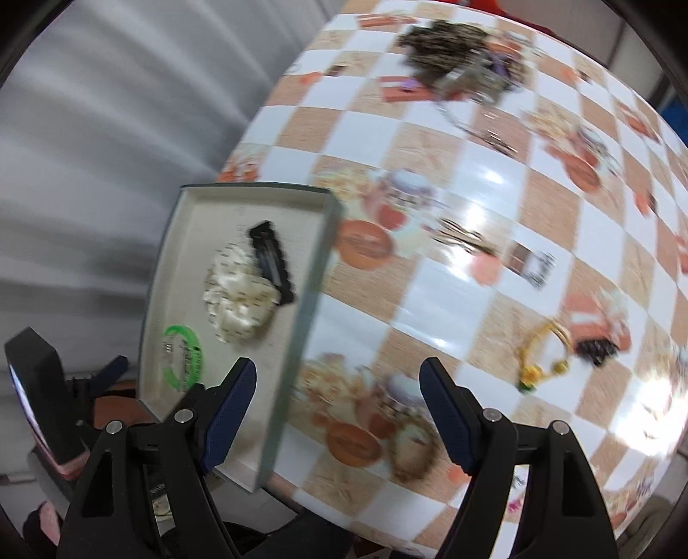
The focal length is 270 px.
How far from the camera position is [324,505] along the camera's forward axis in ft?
0.67

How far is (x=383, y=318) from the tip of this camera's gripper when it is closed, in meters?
0.09

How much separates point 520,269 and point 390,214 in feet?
0.40

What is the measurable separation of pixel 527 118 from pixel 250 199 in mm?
321

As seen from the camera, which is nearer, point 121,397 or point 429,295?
point 429,295

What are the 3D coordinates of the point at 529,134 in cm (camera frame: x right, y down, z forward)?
(19.7, -16.2, 17.9)

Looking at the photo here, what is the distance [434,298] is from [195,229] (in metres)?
0.28

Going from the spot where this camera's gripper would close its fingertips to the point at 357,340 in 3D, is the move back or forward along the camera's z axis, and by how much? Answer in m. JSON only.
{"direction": "forward", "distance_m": 0.088}

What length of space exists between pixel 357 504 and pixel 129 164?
0.64 meters

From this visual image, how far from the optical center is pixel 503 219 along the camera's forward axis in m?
0.19

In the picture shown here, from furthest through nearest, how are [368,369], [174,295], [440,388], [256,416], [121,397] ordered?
1. [121,397]
2. [174,295]
3. [256,416]
4. [368,369]
5. [440,388]

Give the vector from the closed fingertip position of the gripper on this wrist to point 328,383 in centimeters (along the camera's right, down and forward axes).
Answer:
(-0.8, 4.1, 9.1)

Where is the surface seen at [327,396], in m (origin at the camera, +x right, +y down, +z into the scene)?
(-0.008, 0.090, 0.219)

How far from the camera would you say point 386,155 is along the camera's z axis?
224mm

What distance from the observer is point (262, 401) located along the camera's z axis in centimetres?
23.4

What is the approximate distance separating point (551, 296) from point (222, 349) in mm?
318

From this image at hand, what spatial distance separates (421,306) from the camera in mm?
204

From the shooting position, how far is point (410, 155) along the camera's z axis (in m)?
0.22

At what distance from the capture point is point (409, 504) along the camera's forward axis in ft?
0.59

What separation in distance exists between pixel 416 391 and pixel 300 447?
4.82 inches

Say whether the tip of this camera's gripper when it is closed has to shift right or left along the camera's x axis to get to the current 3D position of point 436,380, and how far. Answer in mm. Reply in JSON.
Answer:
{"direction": "right", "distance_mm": 39}

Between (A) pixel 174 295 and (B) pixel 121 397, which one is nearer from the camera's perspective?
(A) pixel 174 295

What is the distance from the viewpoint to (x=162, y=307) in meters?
0.29

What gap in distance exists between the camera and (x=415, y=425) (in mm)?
193

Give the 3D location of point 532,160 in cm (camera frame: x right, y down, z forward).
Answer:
(18.9, -12.8, 17.8)

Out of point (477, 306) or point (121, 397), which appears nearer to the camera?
point (477, 306)

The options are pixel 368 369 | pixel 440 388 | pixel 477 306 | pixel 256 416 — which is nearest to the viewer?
pixel 440 388
